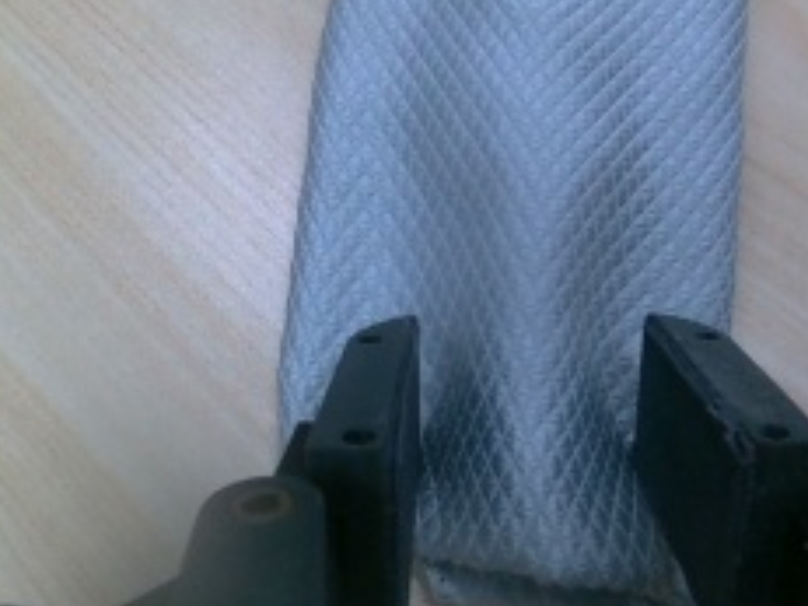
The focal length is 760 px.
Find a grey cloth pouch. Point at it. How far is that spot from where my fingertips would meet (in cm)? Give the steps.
Where the fingertips would meet: pixel (524, 380), depth ~ 11.2 cm
Grey cloth pouch: pixel (519, 201), depth ~ 10.9 cm
Ahead = object depth - fingertip depth = 10.9 - 11.2 = -0.3 cm
Right of the fingertips ~ -0.1 cm
Down from the fingertips ~ -2.6 cm
Total distance = sqrt(ahead**2 + right**2 + down**2) = sqrt((-0.3)**2 + (-0.1)**2 + (-2.6)**2) = 2.6 cm
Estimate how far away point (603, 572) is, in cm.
9.5
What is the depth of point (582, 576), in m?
0.10
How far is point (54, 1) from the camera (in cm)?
14.6
